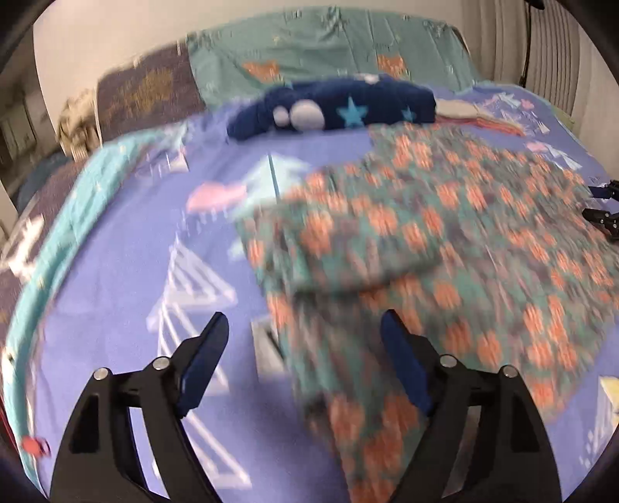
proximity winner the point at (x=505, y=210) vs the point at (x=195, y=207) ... the point at (x=505, y=210)
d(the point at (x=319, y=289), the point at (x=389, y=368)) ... 2.2 inches
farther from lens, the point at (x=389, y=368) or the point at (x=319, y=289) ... the point at (x=319, y=289)
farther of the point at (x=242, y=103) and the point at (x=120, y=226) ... the point at (x=242, y=103)
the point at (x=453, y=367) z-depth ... 2.5 inches
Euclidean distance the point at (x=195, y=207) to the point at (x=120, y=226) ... 6.6 inches
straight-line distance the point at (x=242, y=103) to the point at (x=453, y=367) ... 28.6 inches
